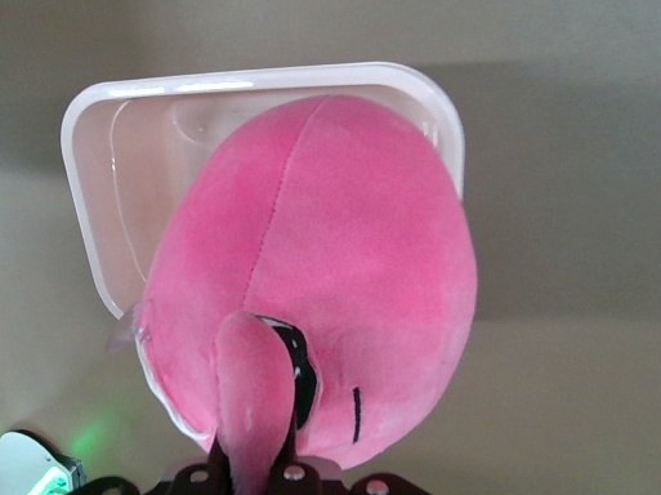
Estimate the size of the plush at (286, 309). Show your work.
Actual span ≈ 13.9 cm
Opposite edges: (167, 408), (449, 176)
Span in the image = √((449 - 167)² + (408 - 176)²) = 365 px
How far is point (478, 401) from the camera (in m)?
0.553
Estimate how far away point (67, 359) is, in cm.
75.7
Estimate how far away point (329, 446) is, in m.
0.160
